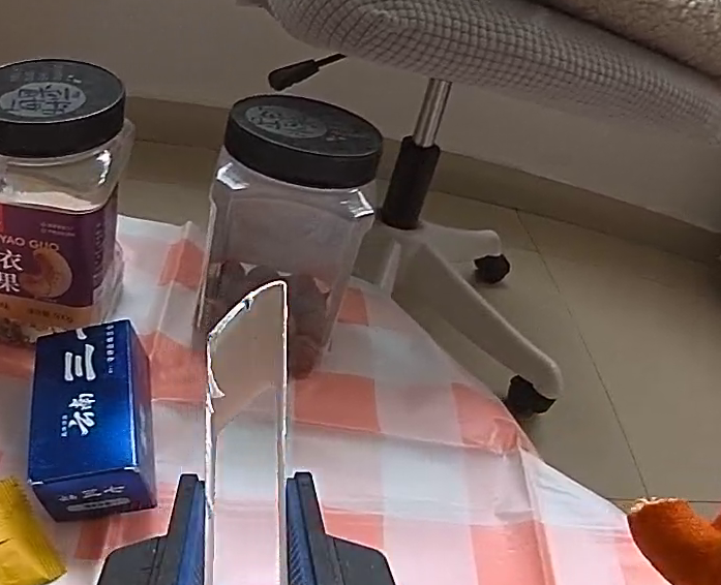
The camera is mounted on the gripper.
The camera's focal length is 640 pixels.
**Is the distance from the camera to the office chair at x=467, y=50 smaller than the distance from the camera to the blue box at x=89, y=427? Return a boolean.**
false

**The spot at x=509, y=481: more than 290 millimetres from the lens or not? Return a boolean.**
true

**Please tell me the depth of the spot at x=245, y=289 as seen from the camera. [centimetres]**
It's about 38.9 centimetres away.

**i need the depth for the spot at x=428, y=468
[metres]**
The camera is 0.388 metres from the spot at x=428, y=468.

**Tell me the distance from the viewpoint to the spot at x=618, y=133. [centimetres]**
I'd say 132.6 centimetres.

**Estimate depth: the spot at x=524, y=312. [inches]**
The camera is 42.2 inches from the spot at x=524, y=312.

